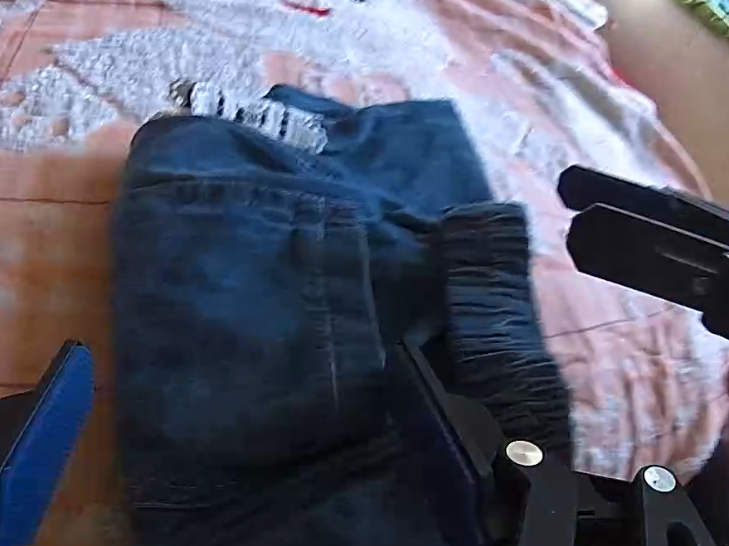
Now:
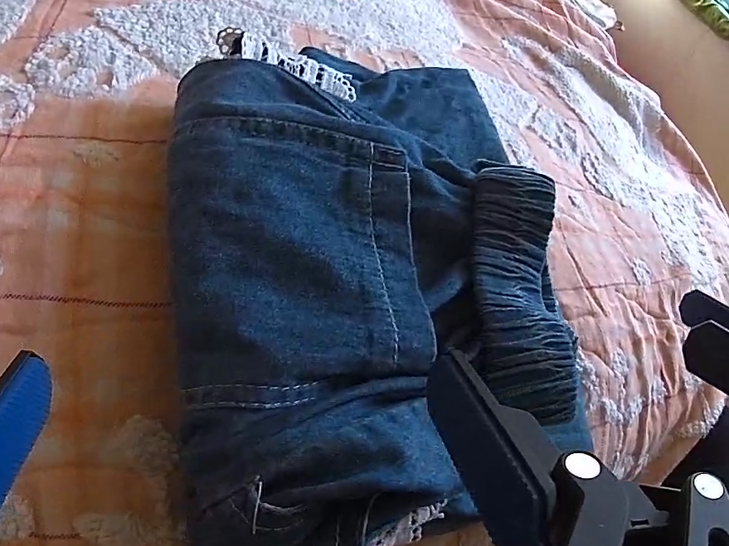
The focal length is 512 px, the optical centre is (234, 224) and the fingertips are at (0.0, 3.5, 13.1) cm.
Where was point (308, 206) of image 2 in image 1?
[250, 276]
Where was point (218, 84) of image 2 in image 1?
[161, 146]
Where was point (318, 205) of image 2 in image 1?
[261, 272]
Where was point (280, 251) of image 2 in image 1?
[214, 334]
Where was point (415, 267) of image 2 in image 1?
[376, 323]
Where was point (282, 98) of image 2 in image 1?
[232, 156]
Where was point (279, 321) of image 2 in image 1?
[213, 412]
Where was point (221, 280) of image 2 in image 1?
[152, 374]
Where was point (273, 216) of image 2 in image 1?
[207, 295]
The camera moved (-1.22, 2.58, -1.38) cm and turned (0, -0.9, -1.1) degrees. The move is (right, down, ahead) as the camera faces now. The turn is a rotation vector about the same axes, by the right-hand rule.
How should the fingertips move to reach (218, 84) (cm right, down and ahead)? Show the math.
In image 1: (161, 146)
Lens distortion: small
With the camera's turn undone = (161, 146) rotated by (0, 0.9, 1.1) degrees = (171, 145)
Shift in y = 145 - 84 = 61 px
Pixels from centre = 145 - 224 = -79 px
Depth = (focal length * move down - pixels from centre * move ahead) / shift = (512 * 2.58 - (-79) * (-1.38)) / 61 = (1320.96 - 109.02) / 61 = 1211.94 / 61 = 19.9 cm
Right of the camera: about -0.6 cm
Down from the camera: about -5.6 cm
Offset = (right, down, depth) - fingertips = (-0.6, -5.6, 19.9) - (0.0, 3.5, 13.1) = (-0.6, -9.1, 6.8) cm
Would the fingertips close on that exact spot? no
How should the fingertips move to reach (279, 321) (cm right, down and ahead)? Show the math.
In image 1: (213, 412)
Lens distortion: too large to triangulate
Depth: about 13.8 cm
Right of the camera = (x - centre x) * depth / focal length = (279 - 234) * 13.8 / 512 = 1.2 cm
Down from the camera = (y - centre y) * depth / focal length = (321 - 224) * 13.8 / 512 = 2.6 cm
Offset = (right, down, depth) - fingertips = (1.2, 2.6, 13.8) - (0.0, 3.5, 13.1) = (1.2, -0.9, 0.7) cm
Would the fingertips close on that exact spot? maybe
